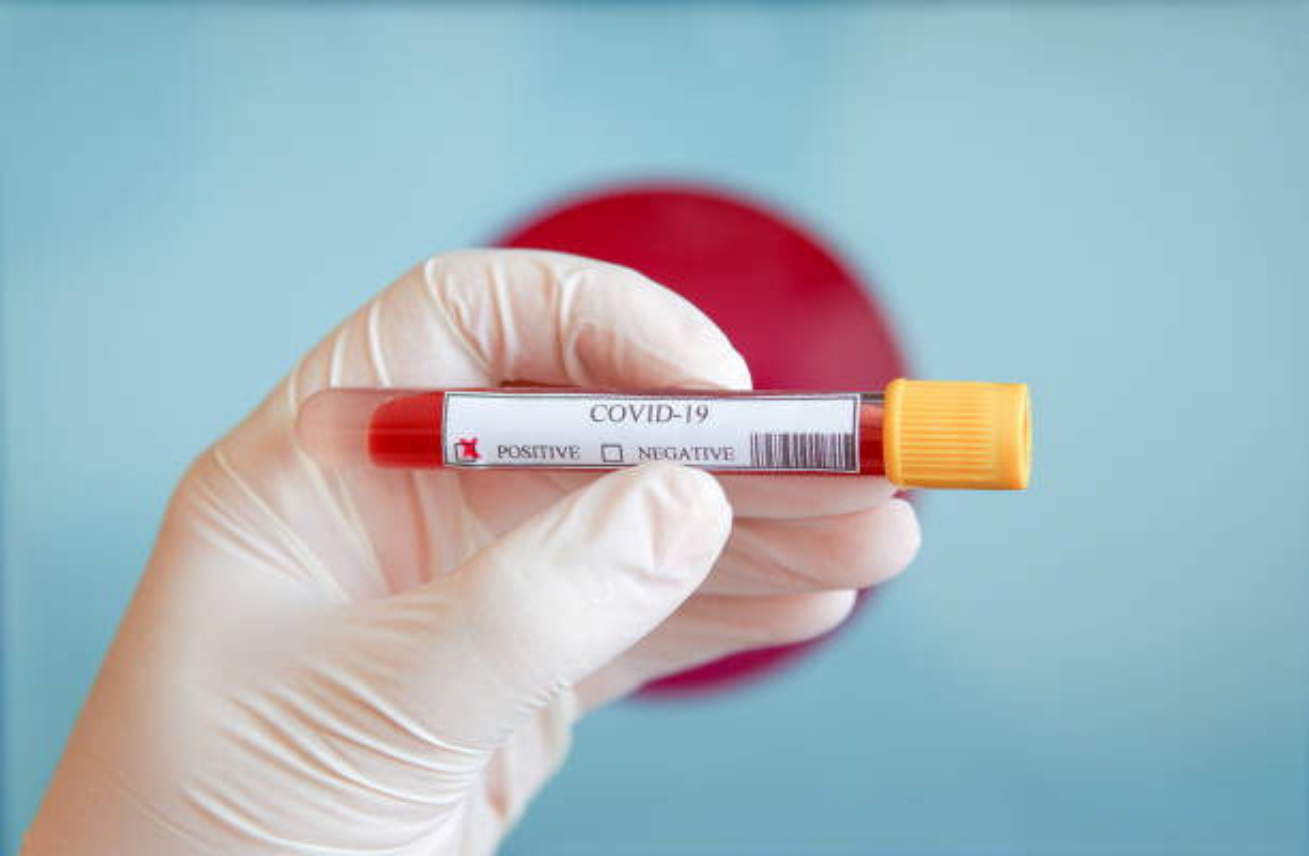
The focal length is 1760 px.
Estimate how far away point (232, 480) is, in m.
0.289
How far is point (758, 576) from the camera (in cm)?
29.8
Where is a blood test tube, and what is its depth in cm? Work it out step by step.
Pixel: (687, 431)
Edges: (302, 424), (1027, 437)
Size in pixels = √((1027 - 302)² + (437 - 424)²) = 725 px
True size ≈ 10.6 cm
Distance = focal length × true size / size in pixels = 1760 × 10.6 / 725 = 25.7 cm
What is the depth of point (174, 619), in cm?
27.9
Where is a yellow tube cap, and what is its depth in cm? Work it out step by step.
Pixel: (957, 435)
Edges: (882, 431), (1029, 439)
Size in pixels = √((1029 - 882)² + (439 - 431)²) = 147 px
True size ≈ 2.1 cm
Distance = focal length × true size / size in pixels = 1760 × 2.1 / 147 = 25.1 cm
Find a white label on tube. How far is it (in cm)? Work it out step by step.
Pixel: (651, 431)
Edges: (441, 426), (856, 435)
Size in pixels = √((856 - 441)² + (435 - 426)²) = 415 px
True size ≈ 6.1 cm
Distance = focal length × true size / size in pixels = 1760 × 6.1 / 415 = 25.9 cm
